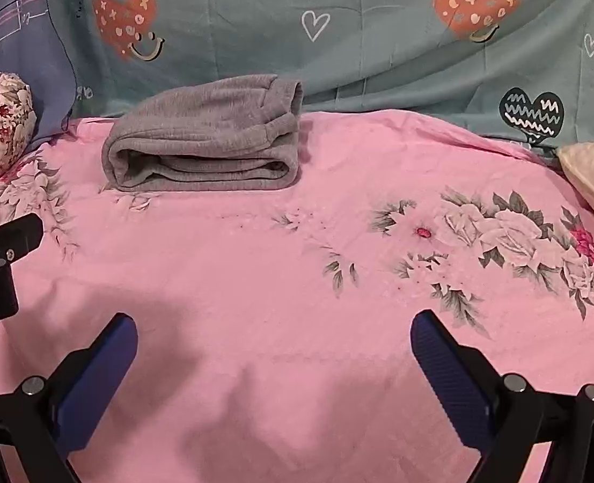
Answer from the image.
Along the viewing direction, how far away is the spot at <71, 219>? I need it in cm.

The spot at <71, 219> lies at roughly 32.8 centimetres from the camera.

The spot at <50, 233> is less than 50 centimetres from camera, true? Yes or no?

yes

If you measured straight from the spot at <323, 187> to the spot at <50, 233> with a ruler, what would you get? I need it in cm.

The spot at <323, 187> and the spot at <50, 233> sit about 32.8 centimetres from each other.

